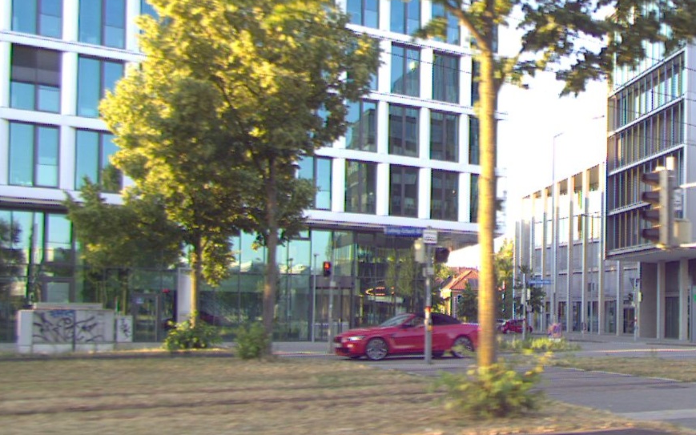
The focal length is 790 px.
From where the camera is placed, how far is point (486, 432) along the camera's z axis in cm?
739

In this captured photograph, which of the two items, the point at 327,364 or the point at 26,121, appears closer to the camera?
the point at 327,364

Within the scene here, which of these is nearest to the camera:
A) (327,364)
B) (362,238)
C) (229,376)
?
(229,376)

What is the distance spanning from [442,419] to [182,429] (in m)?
2.56

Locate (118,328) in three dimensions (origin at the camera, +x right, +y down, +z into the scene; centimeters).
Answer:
(-758, 366, 2842)

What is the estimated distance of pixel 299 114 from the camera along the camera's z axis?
60.8ft

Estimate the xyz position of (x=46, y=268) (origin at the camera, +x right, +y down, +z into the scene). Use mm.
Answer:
(-14458, 2551, 42160)

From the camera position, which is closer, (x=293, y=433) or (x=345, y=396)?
(x=293, y=433)

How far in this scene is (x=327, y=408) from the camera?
9.53 m

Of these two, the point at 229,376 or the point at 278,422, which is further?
the point at 229,376

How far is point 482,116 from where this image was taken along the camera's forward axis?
911 centimetres

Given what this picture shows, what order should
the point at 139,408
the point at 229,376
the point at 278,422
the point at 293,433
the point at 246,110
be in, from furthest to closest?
1. the point at 246,110
2. the point at 229,376
3. the point at 139,408
4. the point at 278,422
5. the point at 293,433

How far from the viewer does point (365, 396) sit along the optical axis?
10.9 m

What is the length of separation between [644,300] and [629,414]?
6696cm

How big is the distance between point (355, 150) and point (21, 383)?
33.5 metres

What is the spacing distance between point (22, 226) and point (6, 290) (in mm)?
3066

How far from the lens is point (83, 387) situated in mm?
12389

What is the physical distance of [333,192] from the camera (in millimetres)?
44979

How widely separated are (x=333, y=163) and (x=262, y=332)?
26.6m

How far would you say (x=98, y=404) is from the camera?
1050 centimetres

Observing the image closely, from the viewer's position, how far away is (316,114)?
19.7 meters

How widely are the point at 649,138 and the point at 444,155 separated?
24466 millimetres

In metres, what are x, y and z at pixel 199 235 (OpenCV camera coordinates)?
(-5.54, 0.72, 32.04)
